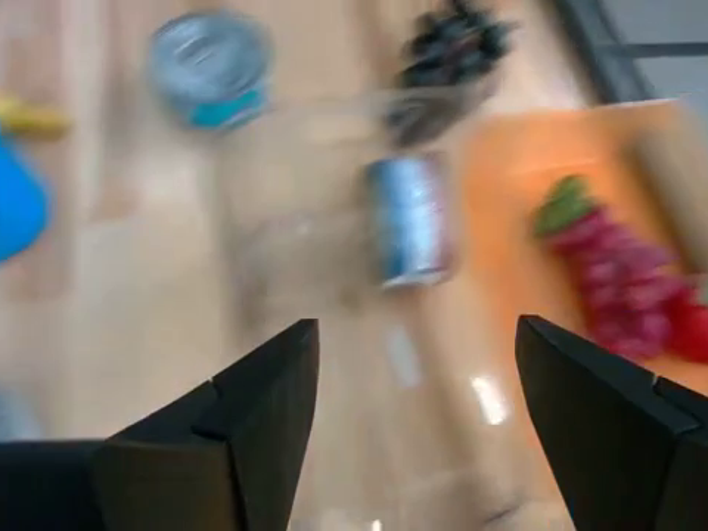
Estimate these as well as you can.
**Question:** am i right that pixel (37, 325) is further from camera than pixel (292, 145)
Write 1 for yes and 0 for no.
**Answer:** 0

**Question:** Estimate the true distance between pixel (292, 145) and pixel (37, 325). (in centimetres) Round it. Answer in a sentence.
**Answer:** distance from pixel (292, 145) to pixel (37, 325) is roughly 21cm

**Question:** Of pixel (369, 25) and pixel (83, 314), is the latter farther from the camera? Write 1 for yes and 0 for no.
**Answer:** 0

